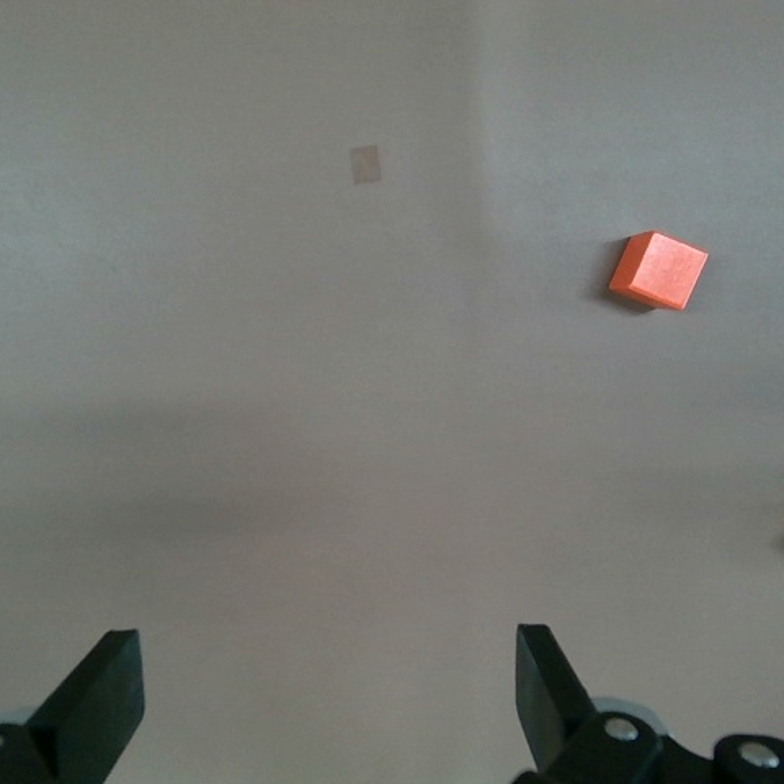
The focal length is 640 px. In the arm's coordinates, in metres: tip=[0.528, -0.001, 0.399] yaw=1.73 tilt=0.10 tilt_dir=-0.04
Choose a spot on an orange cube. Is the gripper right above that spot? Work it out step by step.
Orange cube: pixel (659, 268)
Going straight down, the gripper lands at: (370, 387)
Offset right in the image ≈ 0.230 m
Offset up in the image ≈ 0.099 m
Image right, in the arm's axes = (cos(yaw), sin(yaw)) = (cos(1.73), sin(1.73)) = (-0.159, 0.987)
Image up, in the arm's axes = (-sin(yaw), cos(yaw)) = (-0.987, -0.159)
Move = offset right · image right + offset up · image up = 0.230 · (-0.159, 0.987) + 0.099 · (-0.987, -0.159) = (-0.134, 0.211) m
New position = tip + move = (0.528, -0.001) + (-0.134, 0.211) = (0.394, 0.210) m
Distance to move = √((-0.134)² + 0.211²) = 0.250 m
Lined up (within 0.02 m)? 0.250 ≥ 0.02, so no
